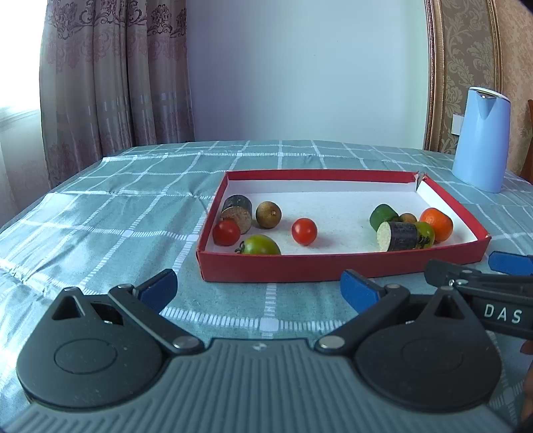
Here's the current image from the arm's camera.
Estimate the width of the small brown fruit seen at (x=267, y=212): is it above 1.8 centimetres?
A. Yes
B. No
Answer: A. Yes
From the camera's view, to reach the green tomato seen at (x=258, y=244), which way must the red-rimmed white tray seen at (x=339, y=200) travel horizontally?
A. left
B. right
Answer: A. left
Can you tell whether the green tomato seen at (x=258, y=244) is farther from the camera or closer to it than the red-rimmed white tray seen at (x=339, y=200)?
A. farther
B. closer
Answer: B. closer
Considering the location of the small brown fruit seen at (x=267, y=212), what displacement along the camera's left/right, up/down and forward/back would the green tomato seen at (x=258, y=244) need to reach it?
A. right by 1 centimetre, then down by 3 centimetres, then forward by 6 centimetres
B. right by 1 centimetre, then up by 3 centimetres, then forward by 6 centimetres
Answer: B. right by 1 centimetre, then up by 3 centimetres, then forward by 6 centimetres
